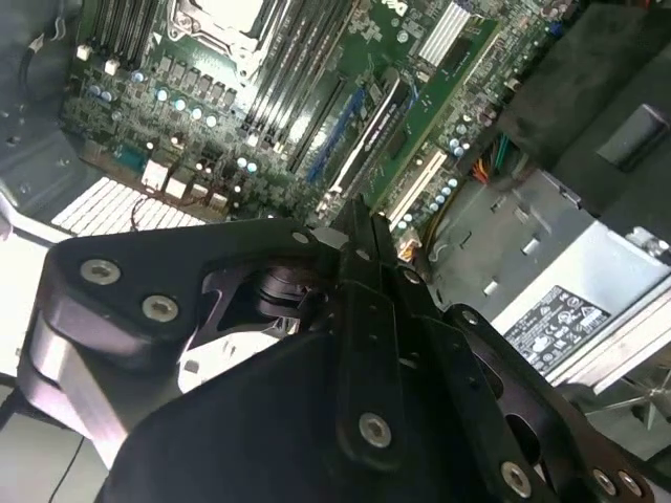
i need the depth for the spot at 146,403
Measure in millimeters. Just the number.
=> 68
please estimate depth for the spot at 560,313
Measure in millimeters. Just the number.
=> 263
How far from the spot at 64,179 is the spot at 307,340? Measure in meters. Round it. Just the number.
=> 0.28
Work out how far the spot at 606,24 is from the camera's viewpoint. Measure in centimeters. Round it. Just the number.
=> 25
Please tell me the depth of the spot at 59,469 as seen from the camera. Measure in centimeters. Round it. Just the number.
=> 139
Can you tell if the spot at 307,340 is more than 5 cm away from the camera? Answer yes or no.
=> Yes.
